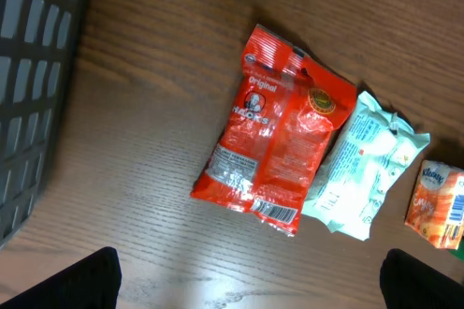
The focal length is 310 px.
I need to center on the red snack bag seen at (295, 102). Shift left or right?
right
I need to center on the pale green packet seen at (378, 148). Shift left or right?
right
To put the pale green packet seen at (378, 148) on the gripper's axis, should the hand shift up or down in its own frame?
down
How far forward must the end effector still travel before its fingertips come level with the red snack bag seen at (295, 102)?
18.3 cm
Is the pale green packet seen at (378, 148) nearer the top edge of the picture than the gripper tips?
yes
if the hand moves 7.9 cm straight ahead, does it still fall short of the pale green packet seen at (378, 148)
yes
